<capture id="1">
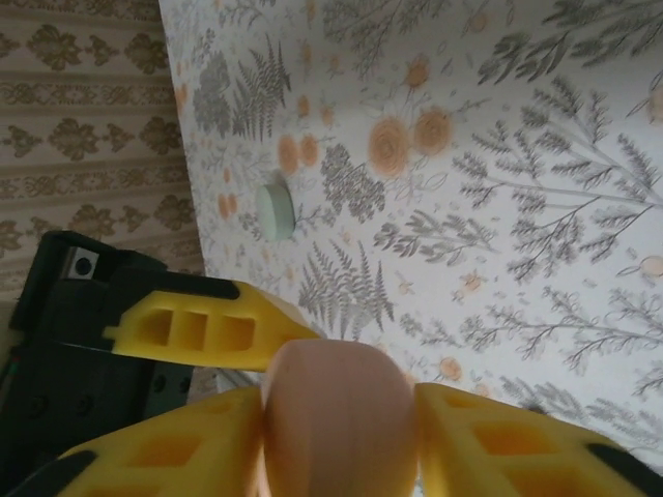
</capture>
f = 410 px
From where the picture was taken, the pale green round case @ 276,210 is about 40.6 cm away.
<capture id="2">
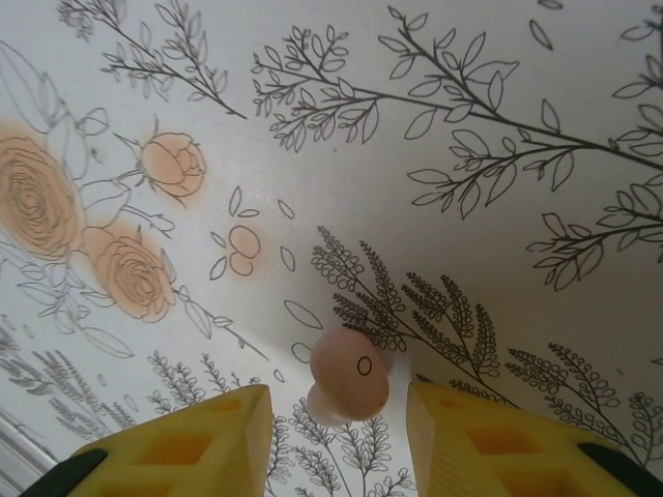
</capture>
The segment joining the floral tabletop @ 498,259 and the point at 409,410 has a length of 3.9 cm.
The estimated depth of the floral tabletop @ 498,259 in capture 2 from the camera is 8.0 cm.
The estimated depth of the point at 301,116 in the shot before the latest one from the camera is 37.2 cm.
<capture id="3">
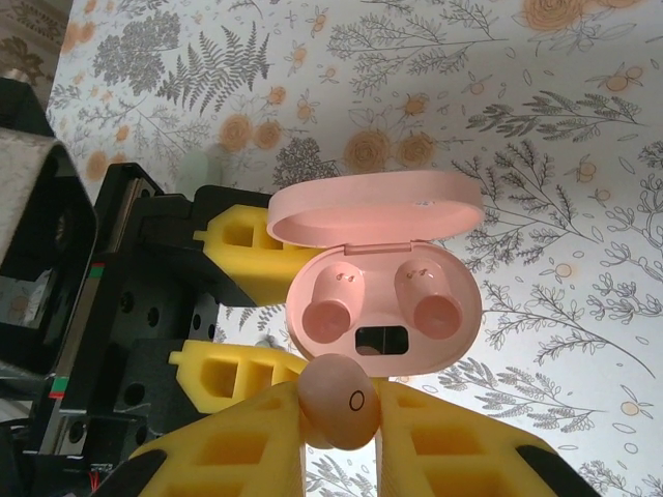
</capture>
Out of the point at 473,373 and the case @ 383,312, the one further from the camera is the point at 473,373.
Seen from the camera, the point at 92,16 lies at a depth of 54.7 cm.
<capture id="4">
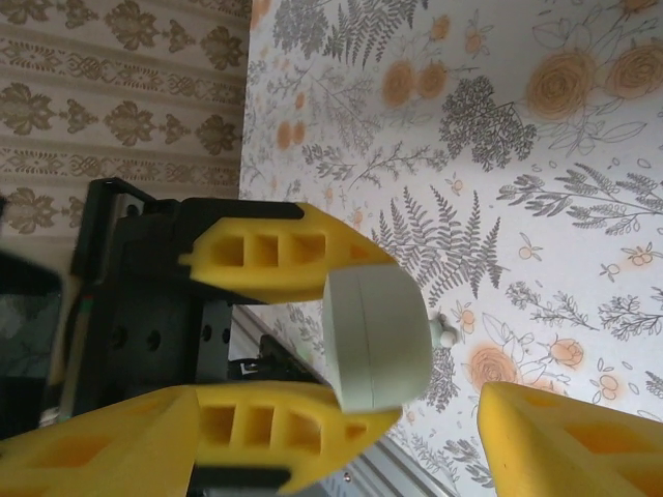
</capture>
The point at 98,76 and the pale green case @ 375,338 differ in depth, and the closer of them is the pale green case @ 375,338.
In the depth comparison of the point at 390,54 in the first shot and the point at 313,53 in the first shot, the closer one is the point at 390,54 in the first shot.
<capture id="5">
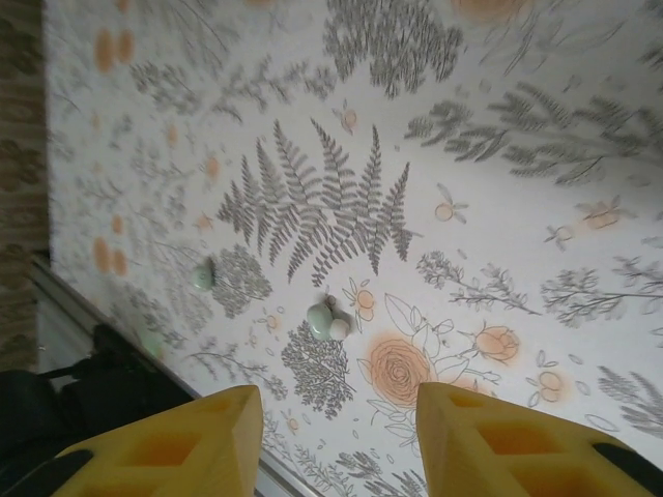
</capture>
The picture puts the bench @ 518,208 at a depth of 17.3 cm.
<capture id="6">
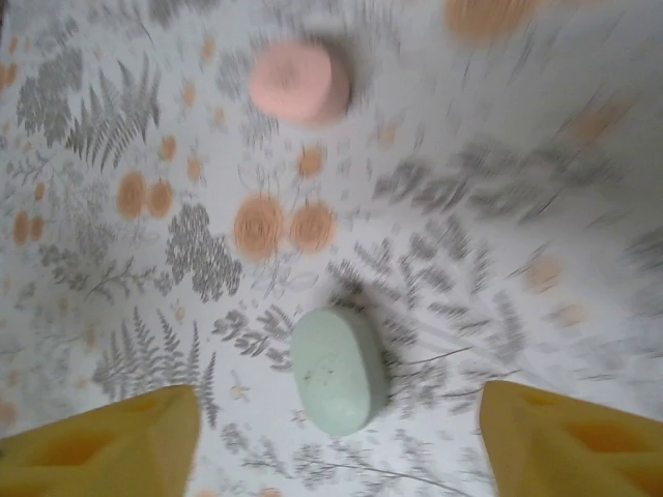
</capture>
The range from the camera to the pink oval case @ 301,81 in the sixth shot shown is 20.9 cm.
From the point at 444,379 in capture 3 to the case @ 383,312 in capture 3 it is 19.6 cm.
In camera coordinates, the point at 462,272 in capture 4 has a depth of 30.6 cm.
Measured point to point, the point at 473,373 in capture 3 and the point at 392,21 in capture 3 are 29.4 cm apart.
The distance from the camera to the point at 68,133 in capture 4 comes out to 58.7 cm.
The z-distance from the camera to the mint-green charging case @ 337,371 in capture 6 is 19.2 cm.
